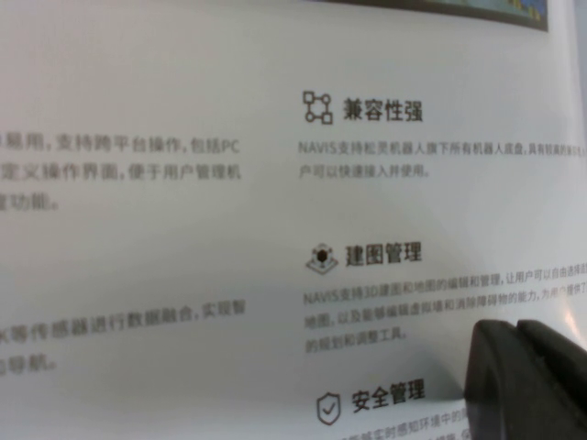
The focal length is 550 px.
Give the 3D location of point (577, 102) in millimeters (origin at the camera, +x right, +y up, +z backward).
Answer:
(78, 34, -152)

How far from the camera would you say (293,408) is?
0.106 metres

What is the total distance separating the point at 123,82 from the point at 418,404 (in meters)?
0.087

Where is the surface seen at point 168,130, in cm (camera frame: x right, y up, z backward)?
(-2.2, 1.7, -9.9)

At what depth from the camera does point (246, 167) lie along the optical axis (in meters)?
0.106

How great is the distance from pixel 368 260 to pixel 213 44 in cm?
5.3

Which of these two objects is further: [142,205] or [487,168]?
[487,168]

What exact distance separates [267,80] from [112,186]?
0.037 m

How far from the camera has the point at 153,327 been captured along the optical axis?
0.095m

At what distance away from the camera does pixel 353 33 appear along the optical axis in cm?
11.7

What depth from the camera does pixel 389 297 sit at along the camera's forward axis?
117mm

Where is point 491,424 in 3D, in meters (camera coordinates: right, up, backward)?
(0.035, -0.034, -0.096)

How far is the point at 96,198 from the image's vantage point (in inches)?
3.66

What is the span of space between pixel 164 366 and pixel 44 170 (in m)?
0.038

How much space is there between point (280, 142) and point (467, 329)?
0.198 feet

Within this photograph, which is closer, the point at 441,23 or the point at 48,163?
the point at 48,163

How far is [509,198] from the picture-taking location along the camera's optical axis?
0.447 ft

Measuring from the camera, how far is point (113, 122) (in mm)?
95

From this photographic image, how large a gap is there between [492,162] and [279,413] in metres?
0.078

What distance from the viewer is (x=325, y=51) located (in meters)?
0.114

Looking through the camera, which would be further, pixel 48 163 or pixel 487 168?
pixel 487 168
